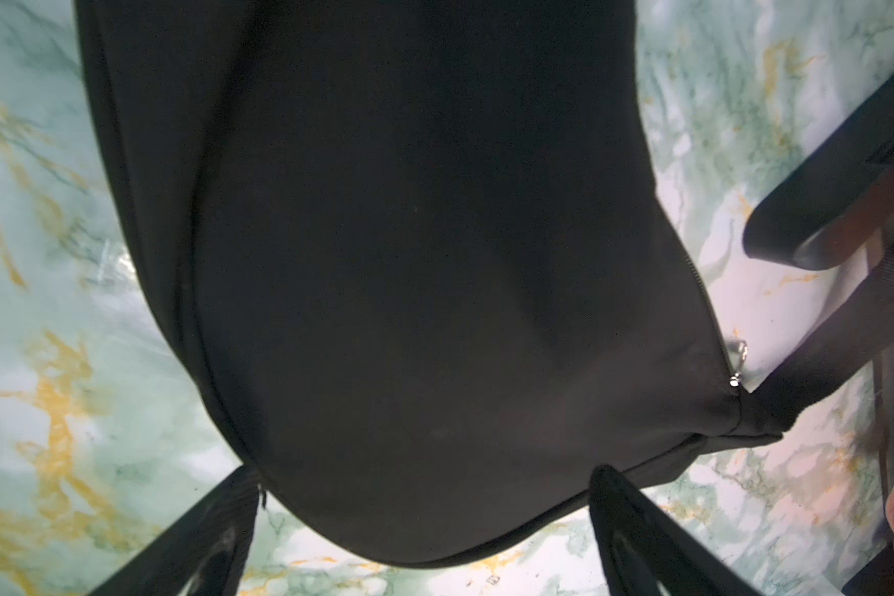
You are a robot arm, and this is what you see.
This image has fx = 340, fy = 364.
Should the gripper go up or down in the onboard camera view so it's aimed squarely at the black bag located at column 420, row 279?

Up

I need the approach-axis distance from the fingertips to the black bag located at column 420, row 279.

Roughly 4.0cm

